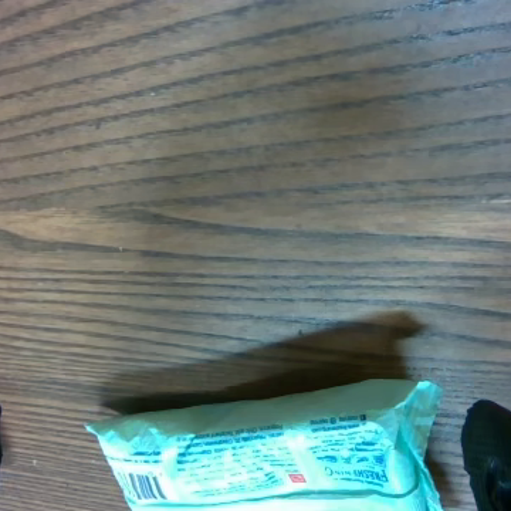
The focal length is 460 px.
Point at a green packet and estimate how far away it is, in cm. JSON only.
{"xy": [318, 452], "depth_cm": 13.9}
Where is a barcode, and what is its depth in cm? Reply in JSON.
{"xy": [141, 484], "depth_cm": 16.0}
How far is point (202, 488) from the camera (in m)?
0.154
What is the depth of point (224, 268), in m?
0.155
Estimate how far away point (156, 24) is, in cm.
13.4
